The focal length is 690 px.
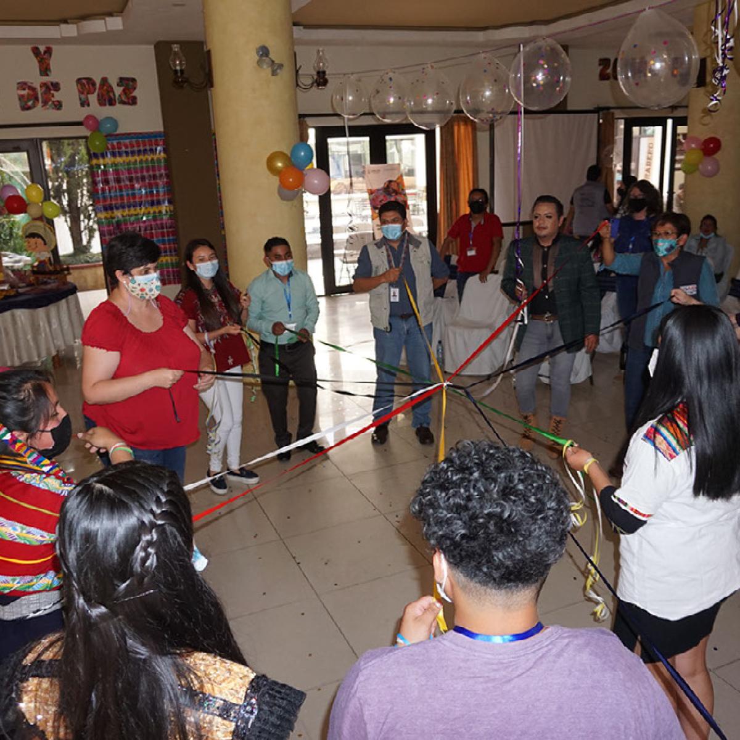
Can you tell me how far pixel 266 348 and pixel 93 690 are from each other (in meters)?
3.74

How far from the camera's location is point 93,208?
11148 millimetres

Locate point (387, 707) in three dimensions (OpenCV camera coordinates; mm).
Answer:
(28, 533, 1093)

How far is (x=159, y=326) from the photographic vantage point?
125 inches

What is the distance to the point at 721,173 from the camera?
8.64 metres

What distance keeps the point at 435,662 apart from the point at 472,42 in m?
11.9

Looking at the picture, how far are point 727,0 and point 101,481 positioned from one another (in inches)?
192

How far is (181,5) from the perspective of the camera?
7.91 metres

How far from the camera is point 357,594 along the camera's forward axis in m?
3.41

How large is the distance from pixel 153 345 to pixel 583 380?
4.50 m

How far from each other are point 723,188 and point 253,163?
6.01 meters

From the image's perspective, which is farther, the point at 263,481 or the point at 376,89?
the point at 376,89

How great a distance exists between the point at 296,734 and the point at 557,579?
1514mm

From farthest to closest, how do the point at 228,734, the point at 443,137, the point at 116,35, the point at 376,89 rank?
the point at 443,137 > the point at 116,35 > the point at 376,89 > the point at 228,734

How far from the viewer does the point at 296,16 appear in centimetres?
958

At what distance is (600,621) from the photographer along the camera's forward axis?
3.07m

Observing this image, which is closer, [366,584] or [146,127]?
[366,584]

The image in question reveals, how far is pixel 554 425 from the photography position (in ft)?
15.9

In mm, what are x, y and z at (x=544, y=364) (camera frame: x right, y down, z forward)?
(1570, -47, 6215)

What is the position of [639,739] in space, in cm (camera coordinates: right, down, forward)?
(43, 58, 110)

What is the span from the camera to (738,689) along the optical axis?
2662mm

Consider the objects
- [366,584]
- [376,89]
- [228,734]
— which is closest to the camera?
[228,734]

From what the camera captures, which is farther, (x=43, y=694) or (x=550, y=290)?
(x=550, y=290)
